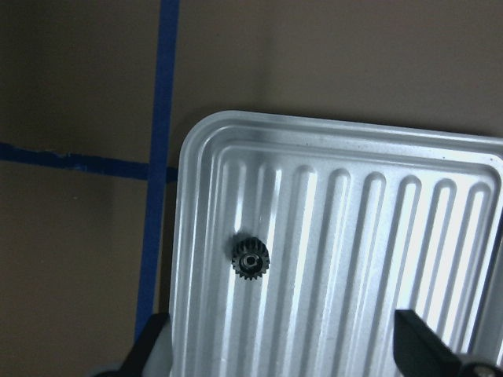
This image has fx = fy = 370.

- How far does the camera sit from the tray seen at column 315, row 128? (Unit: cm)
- 20.2 centimetres.
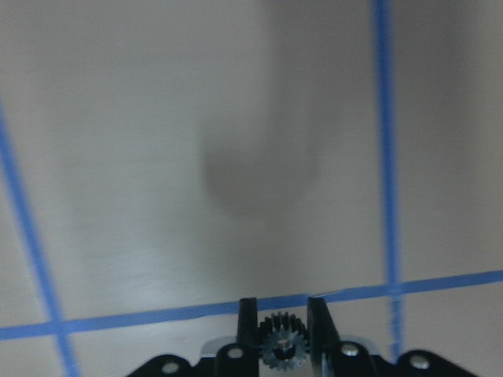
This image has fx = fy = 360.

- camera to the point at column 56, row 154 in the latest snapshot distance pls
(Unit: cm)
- 22.0 centimetres.
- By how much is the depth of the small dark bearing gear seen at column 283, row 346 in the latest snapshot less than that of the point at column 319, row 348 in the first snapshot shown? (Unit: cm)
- 10.5 centimetres.
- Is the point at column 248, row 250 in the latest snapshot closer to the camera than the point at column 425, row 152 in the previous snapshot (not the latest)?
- No.
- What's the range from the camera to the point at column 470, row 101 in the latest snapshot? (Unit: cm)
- 23.5 centimetres.
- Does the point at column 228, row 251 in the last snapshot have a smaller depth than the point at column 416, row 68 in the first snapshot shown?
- No.
